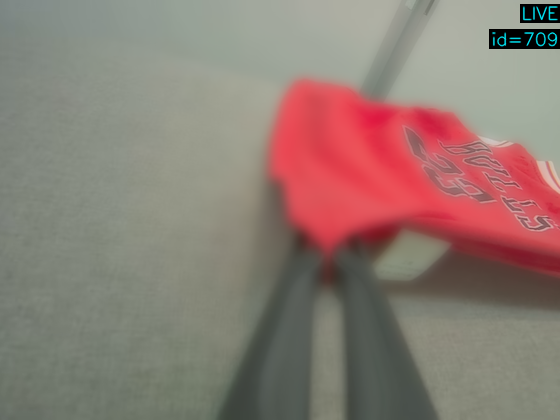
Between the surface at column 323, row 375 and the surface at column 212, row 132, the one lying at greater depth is the surface at column 212, row 132.
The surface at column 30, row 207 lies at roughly 13.9 centimetres from the camera.
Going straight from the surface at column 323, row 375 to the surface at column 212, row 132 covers 16.9 centimetres.
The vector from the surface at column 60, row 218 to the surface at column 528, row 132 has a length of 100.8 centimetres.
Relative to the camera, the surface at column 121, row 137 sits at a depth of 18.3 centimetres.
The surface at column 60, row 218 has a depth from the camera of 13.9 centimetres.
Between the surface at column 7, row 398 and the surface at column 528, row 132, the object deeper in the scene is the surface at column 528, row 132.
